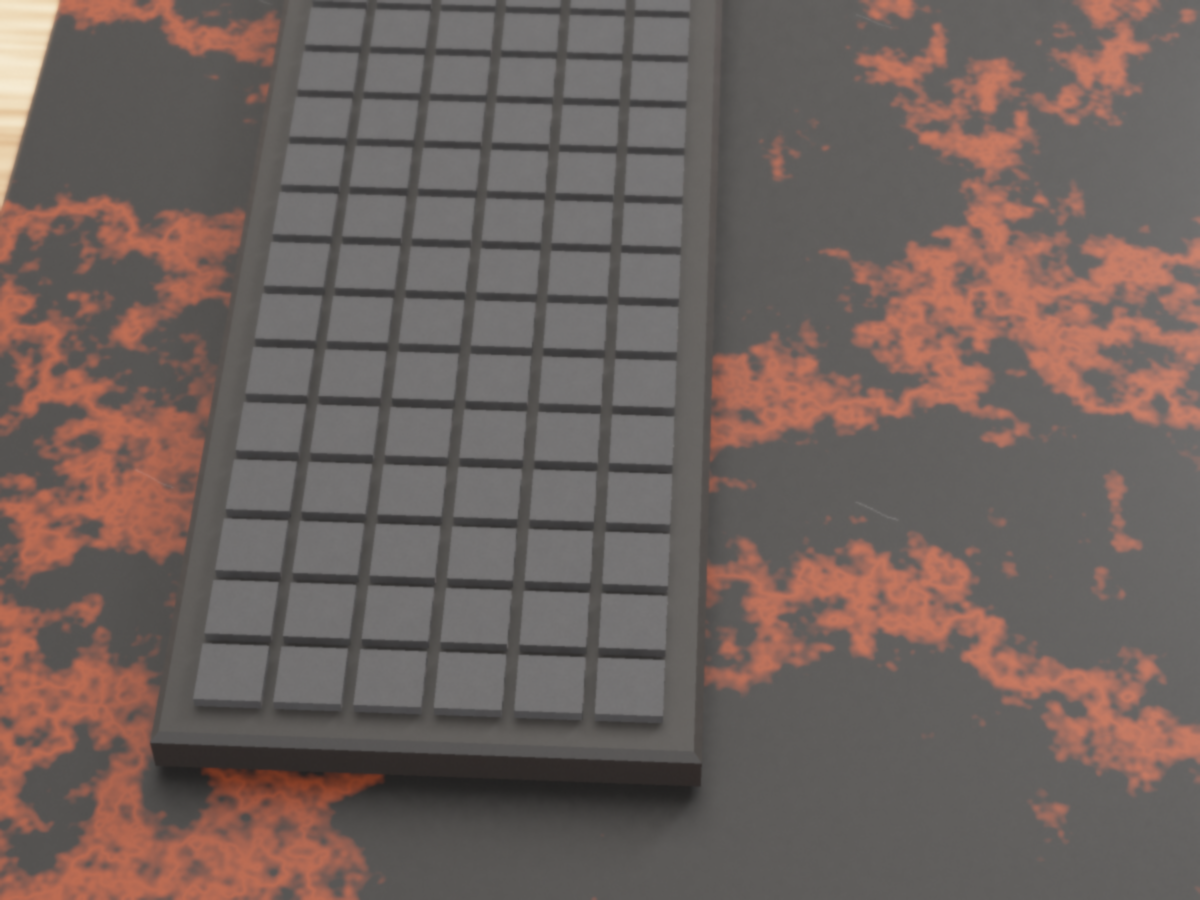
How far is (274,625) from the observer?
65.5 cm

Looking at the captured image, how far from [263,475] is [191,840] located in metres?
0.098

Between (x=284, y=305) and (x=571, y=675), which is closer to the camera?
(x=571, y=675)

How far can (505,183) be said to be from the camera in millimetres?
746

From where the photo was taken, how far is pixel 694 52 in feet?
2.573

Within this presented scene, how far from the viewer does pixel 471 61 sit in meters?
0.778

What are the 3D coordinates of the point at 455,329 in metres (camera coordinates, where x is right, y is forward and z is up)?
(-0.038, 0.712, 0.032)

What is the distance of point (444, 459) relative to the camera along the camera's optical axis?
0.685 meters

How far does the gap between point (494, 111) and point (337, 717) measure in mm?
209

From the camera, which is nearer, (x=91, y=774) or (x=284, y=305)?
(x=91, y=774)

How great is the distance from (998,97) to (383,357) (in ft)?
0.686

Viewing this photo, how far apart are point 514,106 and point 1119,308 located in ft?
0.585

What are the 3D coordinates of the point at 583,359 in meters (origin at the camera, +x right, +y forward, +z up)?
(-0.004, 0.705, 0.024)

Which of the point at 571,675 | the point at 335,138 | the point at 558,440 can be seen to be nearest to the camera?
the point at 571,675

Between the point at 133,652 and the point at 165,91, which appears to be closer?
the point at 133,652

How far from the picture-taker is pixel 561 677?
642mm

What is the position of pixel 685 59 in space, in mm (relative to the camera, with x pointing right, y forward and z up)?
(25, 780, 113)

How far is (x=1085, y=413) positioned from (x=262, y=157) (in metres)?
0.238

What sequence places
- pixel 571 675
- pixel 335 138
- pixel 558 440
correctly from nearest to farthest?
1. pixel 571 675
2. pixel 558 440
3. pixel 335 138

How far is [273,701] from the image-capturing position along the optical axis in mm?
638

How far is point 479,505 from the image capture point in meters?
0.675

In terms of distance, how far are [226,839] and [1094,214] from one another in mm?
305

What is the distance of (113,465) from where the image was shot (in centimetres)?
70.5
